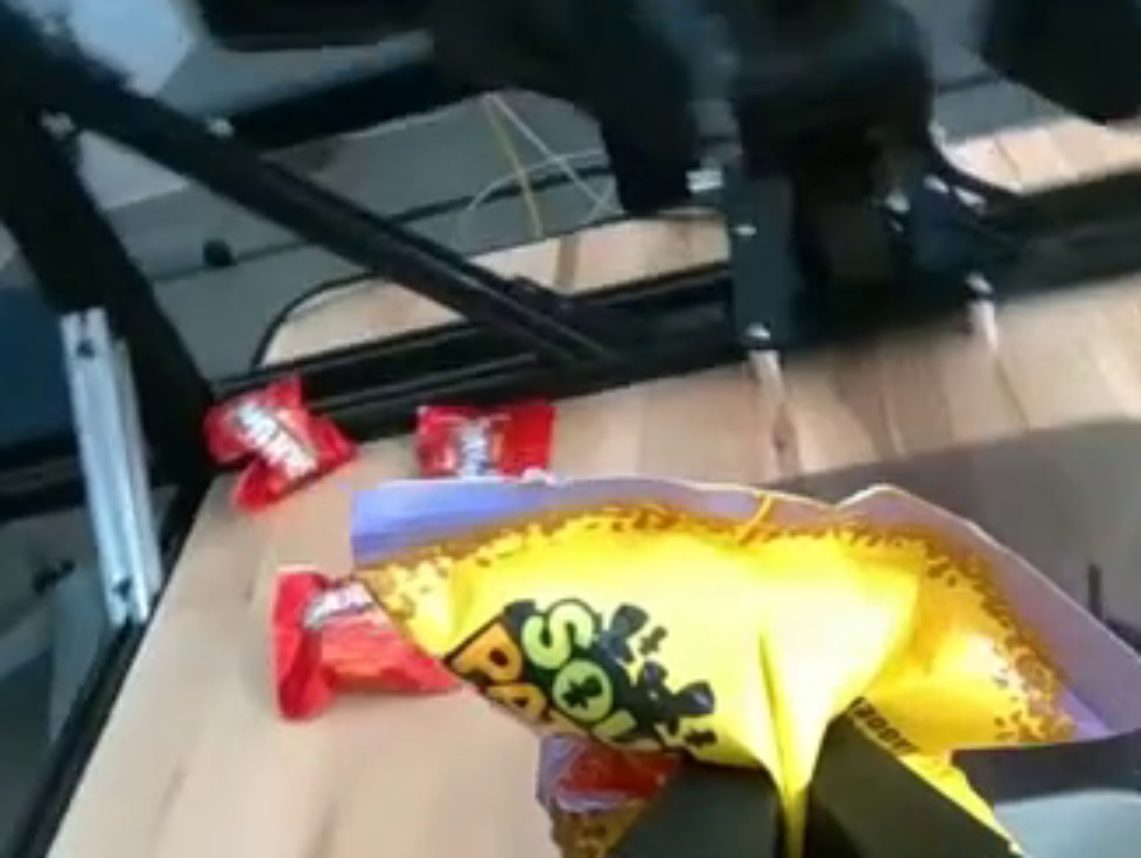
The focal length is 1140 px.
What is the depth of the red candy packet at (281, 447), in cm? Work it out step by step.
Actual span ~ 5.5 cm
Opposite edges: (253, 391), (300, 485)
Span in the image = sqrt((300 - 253)**2 + (485 - 391)**2) = 105 px
Distance from the camera = focal length * actual span / span in the image = 1140 * 5.5 / 105 = 59.7 cm
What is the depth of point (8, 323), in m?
1.626
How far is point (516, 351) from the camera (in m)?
0.601
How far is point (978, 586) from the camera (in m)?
0.105
